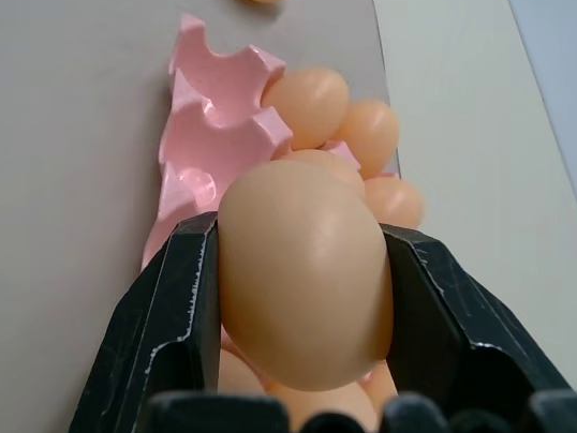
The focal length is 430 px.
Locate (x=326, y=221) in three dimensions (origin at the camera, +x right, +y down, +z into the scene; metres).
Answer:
(0.007, 0.001, 0.083)

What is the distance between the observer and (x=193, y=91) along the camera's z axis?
6.99 inches

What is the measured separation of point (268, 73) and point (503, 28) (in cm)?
60.1

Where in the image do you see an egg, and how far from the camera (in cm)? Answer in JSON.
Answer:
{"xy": [297, 271], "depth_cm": 7.8}

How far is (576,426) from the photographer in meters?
0.057

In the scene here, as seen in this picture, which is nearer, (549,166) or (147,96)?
(147,96)

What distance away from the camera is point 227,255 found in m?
0.084

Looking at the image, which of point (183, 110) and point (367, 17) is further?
point (367, 17)

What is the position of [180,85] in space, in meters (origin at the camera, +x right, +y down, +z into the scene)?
(-0.046, -0.056, 0.175)

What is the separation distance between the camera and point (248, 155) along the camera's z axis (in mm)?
178

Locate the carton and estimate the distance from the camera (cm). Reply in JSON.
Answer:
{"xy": [211, 132], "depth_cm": 18.0}

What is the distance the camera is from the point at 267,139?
0.589 ft

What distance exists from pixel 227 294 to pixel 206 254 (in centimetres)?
1.1

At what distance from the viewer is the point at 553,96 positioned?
0.583m

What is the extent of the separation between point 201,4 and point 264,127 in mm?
109

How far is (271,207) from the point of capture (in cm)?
8.4

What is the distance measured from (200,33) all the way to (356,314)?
0.518 feet

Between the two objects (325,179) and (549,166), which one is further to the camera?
(549,166)

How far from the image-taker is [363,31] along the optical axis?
34.8cm
